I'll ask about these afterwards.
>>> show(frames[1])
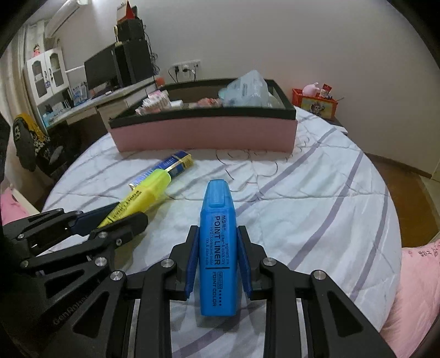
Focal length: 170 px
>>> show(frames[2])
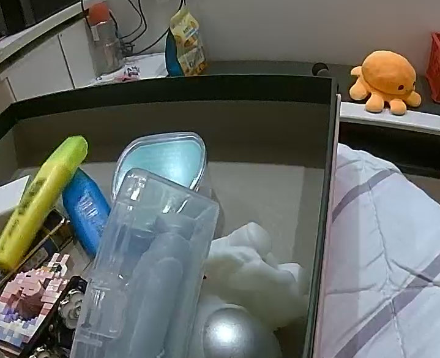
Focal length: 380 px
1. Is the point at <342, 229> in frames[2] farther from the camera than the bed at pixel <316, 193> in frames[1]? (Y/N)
Y
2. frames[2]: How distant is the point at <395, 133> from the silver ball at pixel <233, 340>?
88.6 cm
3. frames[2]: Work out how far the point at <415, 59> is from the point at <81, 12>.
109.0 cm
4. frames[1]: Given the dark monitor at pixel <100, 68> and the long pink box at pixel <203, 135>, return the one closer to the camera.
the long pink box
